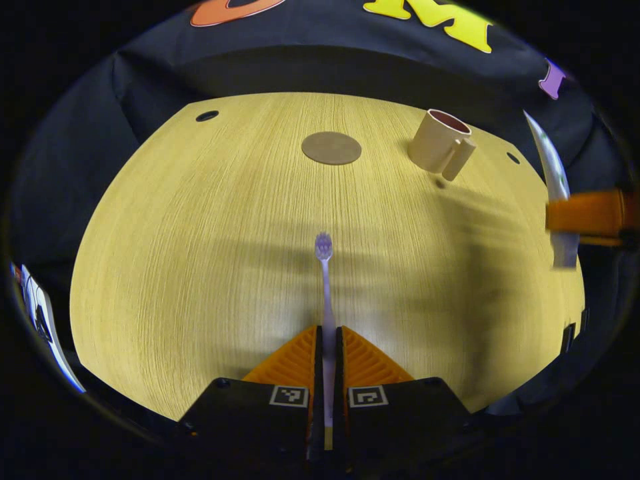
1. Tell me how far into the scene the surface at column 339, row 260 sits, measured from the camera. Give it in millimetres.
Close to 209 millimetres.
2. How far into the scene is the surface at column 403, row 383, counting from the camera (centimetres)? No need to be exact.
The camera is 6 centimetres from the surface at column 403, row 383.
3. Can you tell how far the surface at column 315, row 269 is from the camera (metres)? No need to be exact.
It's about 0.20 metres away.
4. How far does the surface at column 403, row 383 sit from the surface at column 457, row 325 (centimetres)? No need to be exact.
It comes to 17 centimetres.
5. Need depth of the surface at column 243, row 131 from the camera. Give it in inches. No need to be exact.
12 inches.
